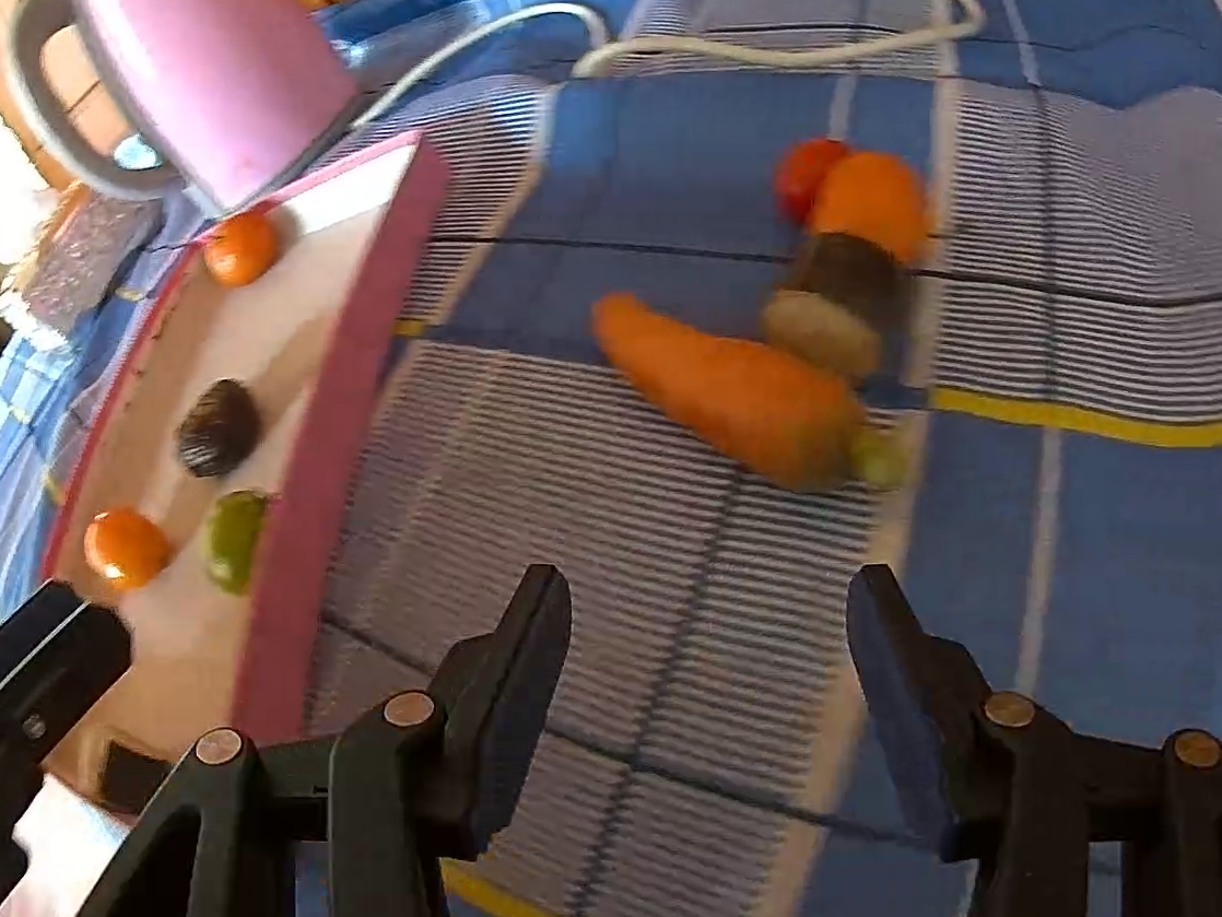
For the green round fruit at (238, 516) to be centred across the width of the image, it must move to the right.
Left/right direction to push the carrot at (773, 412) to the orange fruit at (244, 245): left.
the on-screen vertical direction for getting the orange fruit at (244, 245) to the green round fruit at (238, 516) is down
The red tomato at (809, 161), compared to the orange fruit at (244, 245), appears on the right side in the image.
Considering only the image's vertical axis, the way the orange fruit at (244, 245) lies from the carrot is up.
